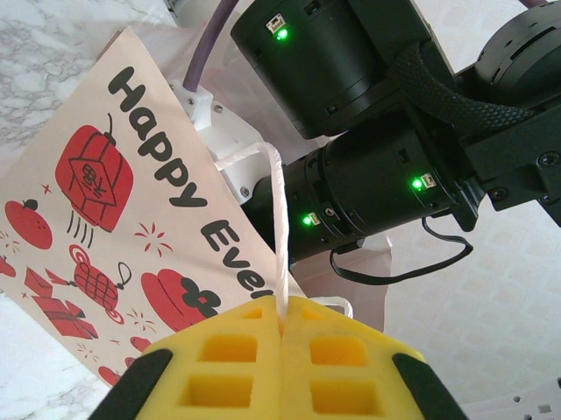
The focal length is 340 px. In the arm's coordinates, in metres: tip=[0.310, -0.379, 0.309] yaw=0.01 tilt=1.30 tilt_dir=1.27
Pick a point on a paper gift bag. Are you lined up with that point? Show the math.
Paper gift bag: pixel (129, 244)
Going straight down, the gripper lands: left of the picture
Offset right in the picture: about -0.006 m, ignoring height (the point only appears right of the landing spot because of the viewpoint)
Offset up in the picture: about 0.063 m
Picture right, in the arm's axes = (cos(yaw), sin(yaw)) = (cos(0.01), sin(0.01)) = (1.000, 0.010)
Picture up, in the arm's axes = (-sin(yaw), cos(yaw)) = (-0.010, 1.000)
Move = offset right * picture right + offset up * picture up = -0.006 * (1.000, 0.010) + 0.063 * (-0.010, 1.000) = (-0.007, 0.063) m
Goal = tip + move = (0.310, -0.379) + (-0.007, 0.063) = (0.303, -0.316) m
Length of the move = sqrt((-0.007)^2 + 0.063^2) = 0.063 m
Lined up (within 0.02 m)? 0.063 >= 0.02, so no
